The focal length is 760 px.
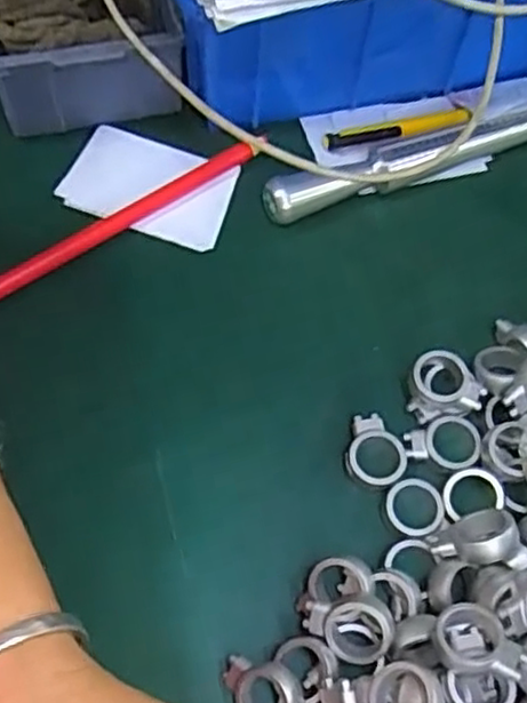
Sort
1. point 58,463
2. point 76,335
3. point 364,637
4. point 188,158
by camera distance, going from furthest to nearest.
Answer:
point 188,158 → point 76,335 → point 58,463 → point 364,637

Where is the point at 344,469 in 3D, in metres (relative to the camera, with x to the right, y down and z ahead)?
(0.036, 0.053, 0.331)

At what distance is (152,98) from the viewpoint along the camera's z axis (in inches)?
15.82

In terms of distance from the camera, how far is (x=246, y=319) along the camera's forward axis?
1.216ft

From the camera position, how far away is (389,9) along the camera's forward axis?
38.2 centimetres

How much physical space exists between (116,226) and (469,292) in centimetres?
17.7

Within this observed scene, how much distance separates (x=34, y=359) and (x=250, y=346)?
101 millimetres

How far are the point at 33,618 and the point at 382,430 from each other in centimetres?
17.6

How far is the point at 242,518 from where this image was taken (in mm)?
320

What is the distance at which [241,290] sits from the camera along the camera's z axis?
37.8cm

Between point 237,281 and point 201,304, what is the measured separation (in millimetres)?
22

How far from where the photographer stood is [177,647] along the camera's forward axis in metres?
0.294

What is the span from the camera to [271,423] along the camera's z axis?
343 mm

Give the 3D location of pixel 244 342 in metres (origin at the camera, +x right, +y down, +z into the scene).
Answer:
(-0.009, -0.003, 0.365)

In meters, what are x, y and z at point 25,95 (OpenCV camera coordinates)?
(-0.115, -0.122, 0.381)

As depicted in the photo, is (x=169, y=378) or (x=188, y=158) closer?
(x=169, y=378)

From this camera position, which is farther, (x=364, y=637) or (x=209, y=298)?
(x=209, y=298)

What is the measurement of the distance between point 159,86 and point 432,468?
9.09 inches

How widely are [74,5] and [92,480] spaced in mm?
228

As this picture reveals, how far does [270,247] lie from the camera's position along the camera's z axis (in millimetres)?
392

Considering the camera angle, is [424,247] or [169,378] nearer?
[169,378]

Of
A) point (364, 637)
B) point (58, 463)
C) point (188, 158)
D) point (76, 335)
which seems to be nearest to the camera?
point (364, 637)

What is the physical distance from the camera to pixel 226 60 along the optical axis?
14.79 inches
